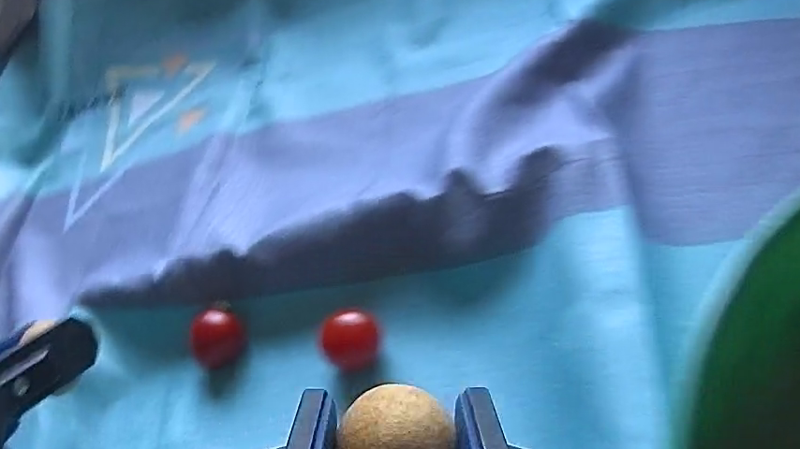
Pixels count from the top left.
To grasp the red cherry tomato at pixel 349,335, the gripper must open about 26 mm.
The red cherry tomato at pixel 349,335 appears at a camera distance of 244 mm.
